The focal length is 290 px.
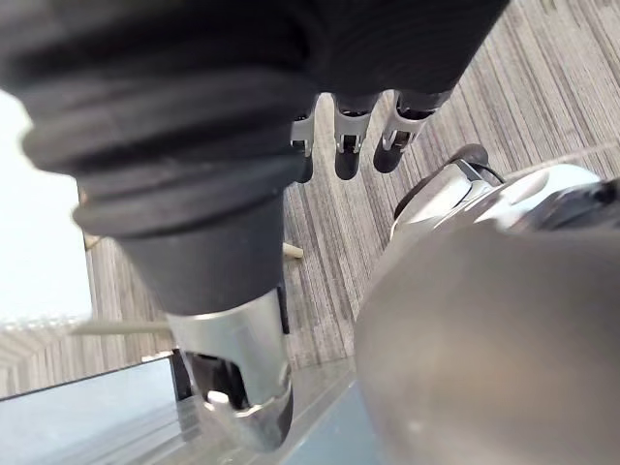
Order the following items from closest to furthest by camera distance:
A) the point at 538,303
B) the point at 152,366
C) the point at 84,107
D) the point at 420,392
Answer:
the point at 84,107, the point at 538,303, the point at 420,392, the point at 152,366

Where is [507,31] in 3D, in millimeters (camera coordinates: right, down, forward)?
(401, -410, 561)

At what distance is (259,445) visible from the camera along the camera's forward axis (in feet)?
0.239

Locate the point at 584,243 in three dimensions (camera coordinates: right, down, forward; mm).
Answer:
(61, 0, 62)

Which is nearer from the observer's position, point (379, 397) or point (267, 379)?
point (267, 379)

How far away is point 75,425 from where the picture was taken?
54.7 centimetres

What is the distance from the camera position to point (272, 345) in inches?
2.47

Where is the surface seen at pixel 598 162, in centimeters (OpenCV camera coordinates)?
(49.9, -13.6, 48.2)

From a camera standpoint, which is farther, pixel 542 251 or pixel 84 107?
pixel 542 251

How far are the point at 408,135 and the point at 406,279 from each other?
0.083 meters

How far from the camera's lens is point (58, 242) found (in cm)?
30.5

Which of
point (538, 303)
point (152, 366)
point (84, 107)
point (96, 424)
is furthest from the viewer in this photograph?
point (152, 366)

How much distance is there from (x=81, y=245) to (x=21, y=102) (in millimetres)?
347

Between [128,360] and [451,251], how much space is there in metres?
0.986

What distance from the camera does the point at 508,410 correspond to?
8.5 centimetres

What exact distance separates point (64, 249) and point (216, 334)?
34.0cm

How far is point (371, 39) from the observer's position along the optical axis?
5.8cm

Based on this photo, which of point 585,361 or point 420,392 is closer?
point 585,361

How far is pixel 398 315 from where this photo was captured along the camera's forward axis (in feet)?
0.383

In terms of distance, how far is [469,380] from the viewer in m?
0.068

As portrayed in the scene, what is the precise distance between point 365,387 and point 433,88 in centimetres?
11.5

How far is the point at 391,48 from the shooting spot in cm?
6.2
